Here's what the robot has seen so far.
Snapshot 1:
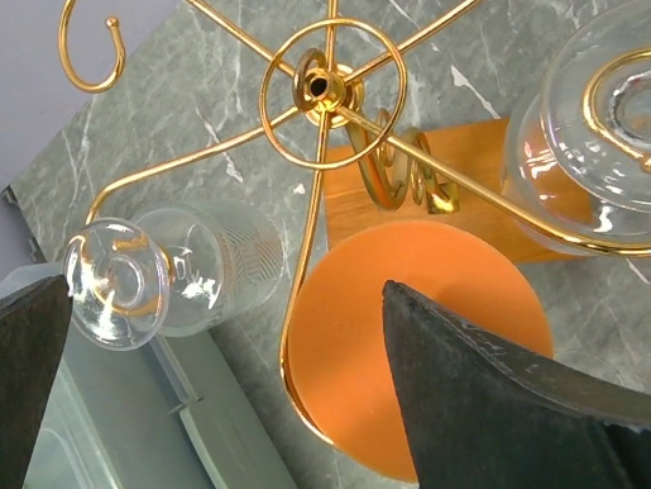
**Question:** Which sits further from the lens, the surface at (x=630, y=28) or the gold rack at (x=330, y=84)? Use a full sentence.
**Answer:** Of the gold rack at (x=330, y=84) and the surface at (x=630, y=28), the more distant from the viewpoint is the gold rack at (x=330, y=84).

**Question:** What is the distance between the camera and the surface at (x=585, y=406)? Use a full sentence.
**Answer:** The z-distance from the camera to the surface at (x=585, y=406) is 2.9 inches.

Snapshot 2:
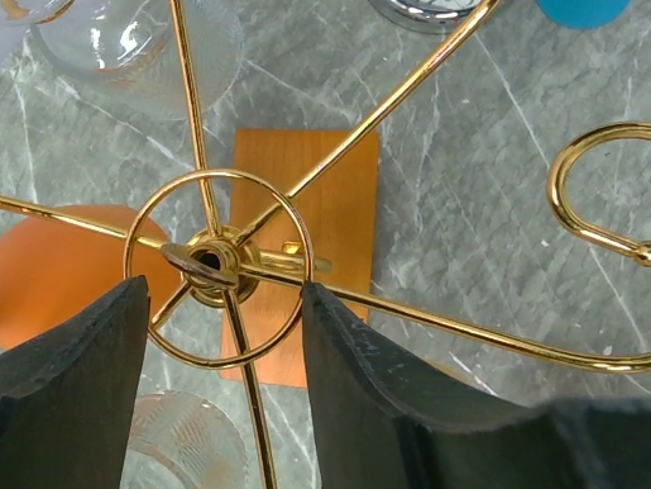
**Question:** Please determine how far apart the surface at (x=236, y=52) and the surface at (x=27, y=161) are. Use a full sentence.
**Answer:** Measured point to point, the surface at (x=236, y=52) and the surface at (x=27, y=161) are 8.9 inches apart.

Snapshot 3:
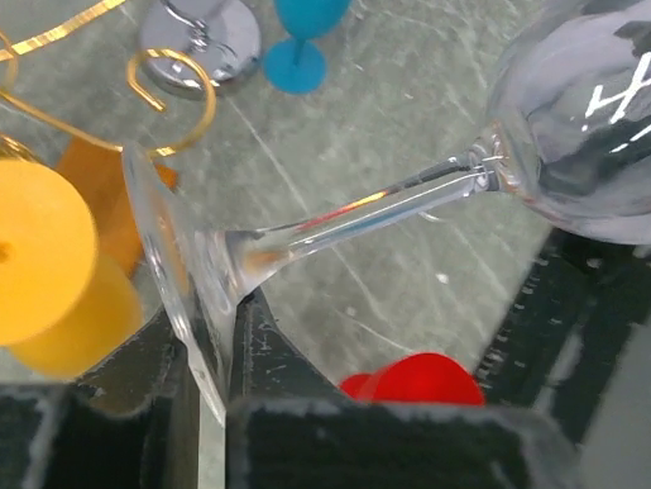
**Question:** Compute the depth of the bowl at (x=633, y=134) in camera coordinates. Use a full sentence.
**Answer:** The range from the camera to the bowl at (x=633, y=134) is 4.6 inches.

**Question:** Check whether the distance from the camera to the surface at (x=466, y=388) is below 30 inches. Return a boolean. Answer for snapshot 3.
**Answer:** true

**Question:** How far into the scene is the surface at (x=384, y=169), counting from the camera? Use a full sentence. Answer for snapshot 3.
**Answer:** Measured from the camera, the surface at (x=384, y=169) is 24.7 inches away.

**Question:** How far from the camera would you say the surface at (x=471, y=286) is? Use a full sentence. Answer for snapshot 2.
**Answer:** Relative to the camera, the surface at (x=471, y=286) sits at a depth of 18.4 inches.

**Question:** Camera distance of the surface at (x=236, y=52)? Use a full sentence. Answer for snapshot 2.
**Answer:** The distance between the lens and the surface at (x=236, y=52) is 18.7 inches.

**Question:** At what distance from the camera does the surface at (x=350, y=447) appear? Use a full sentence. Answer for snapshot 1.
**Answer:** The surface at (x=350, y=447) lies at roughly 6.6 inches from the camera.

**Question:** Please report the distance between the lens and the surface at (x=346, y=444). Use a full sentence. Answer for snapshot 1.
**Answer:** Relative to the camera, the surface at (x=346, y=444) sits at a depth of 6.7 inches.

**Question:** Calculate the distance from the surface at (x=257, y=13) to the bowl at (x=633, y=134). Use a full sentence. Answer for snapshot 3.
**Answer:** The segment joining the surface at (x=257, y=13) and the bowl at (x=633, y=134) has a length of 24.1 inches.

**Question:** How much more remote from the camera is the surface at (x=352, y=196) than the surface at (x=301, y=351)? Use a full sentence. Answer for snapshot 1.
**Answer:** The depth of the surface at (x=352, y=196) minus the depth of the surface at (x=301, y=351) comes out to 13.8 inches.

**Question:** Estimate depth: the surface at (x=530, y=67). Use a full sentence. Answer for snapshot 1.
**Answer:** The surface at (x=530, y=67) lies at roughly 19.2 inches from the camera.

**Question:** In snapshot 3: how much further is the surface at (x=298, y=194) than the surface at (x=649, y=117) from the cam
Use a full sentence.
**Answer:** Taking the surface at (x=649, y=117) as the reference, the surface at (x=298, y=194) is farther away by 18.9 inches.

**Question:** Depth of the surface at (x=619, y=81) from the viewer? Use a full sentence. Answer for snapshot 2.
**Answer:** Seen from the camera, the surface at (x=619, y=81) lies at a depth of 18.3 inches.

